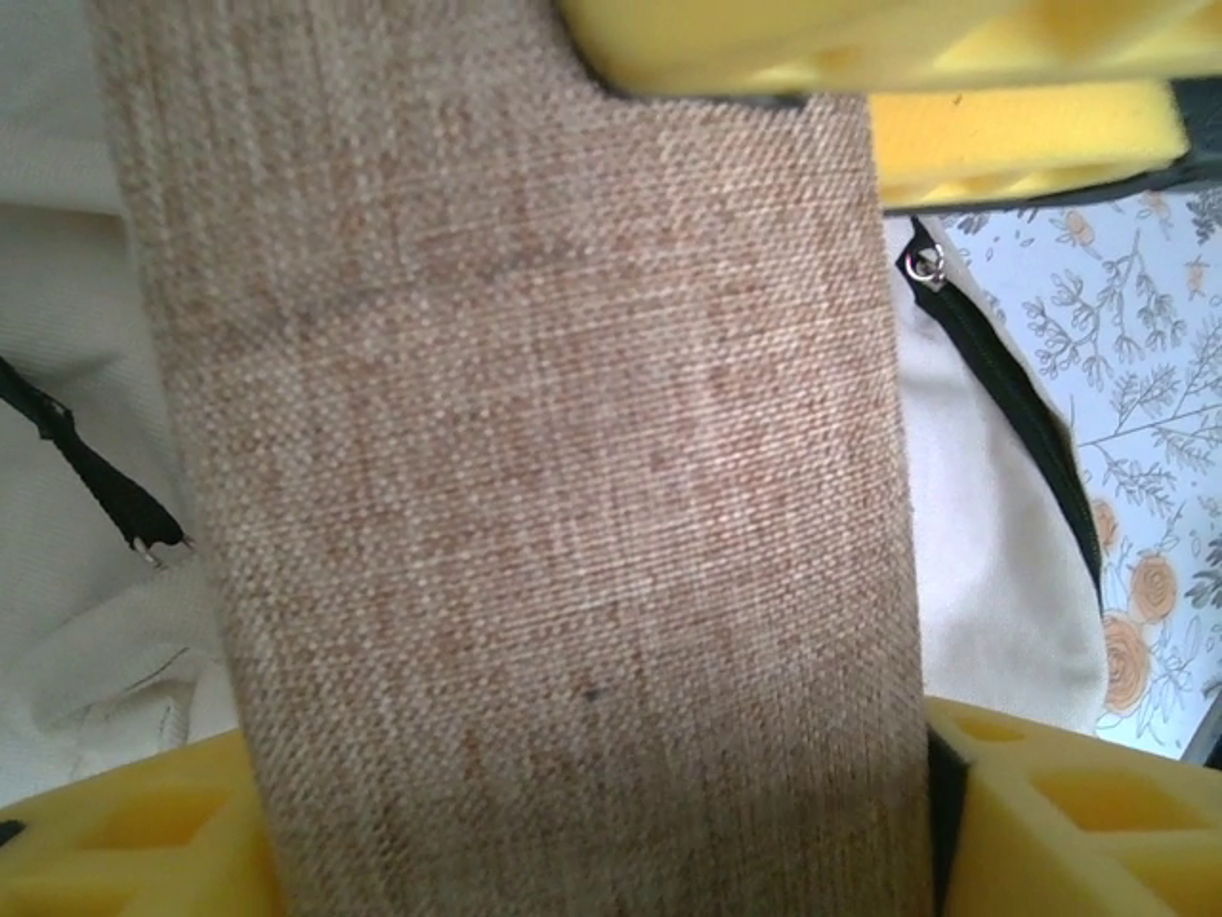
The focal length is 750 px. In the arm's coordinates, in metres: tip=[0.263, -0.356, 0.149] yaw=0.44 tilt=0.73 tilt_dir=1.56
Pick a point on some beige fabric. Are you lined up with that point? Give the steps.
Beige fabric: pixel (527, 348)
Where the gripper would land if it went straight down: (631, 732)
Gap right in the image ≈ -0.024 m
Gap up in the image ≈ 0.034 m
Image right, in the arm's axes = (cos(yaw), sin(yaw)) = (cos(0.44), sin(0.44)) = (0.905, 0.426)
Image up, in the arm's axes = (-sin(yaw), cos(yaw)) = (-0.426, 0.905)
Move = gap right × image right + gap up × image up = -0.024 × (0.905, 0.426) + 0.034 × (-0.426, 0.905) = (-0.036, 0.021) m
New position = tip + move = (0.263, -0.356) + (-0.036, 0.021) = (0.227, -0.335) m
Distance to move = √((-0.036)² + 0.021²) = 0.042 m
Lined up (within 0.02 m)? 0.042 ≥ 0.02, so no
